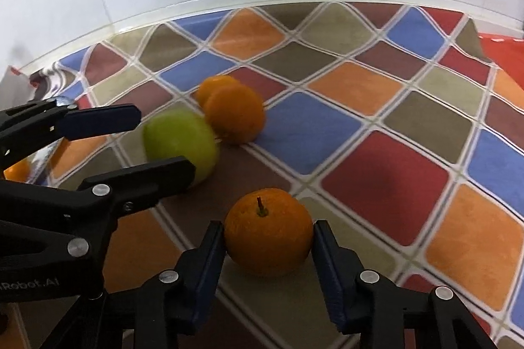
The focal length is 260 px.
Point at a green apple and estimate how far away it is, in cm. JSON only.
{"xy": [178, 132], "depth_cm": 13.7}
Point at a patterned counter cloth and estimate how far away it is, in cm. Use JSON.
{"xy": [432, 166], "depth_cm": 15.4}
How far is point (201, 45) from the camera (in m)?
0.30
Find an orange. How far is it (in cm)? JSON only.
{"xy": [268, 227], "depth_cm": 9.9}
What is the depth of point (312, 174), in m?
0.16
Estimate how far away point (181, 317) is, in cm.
6.2
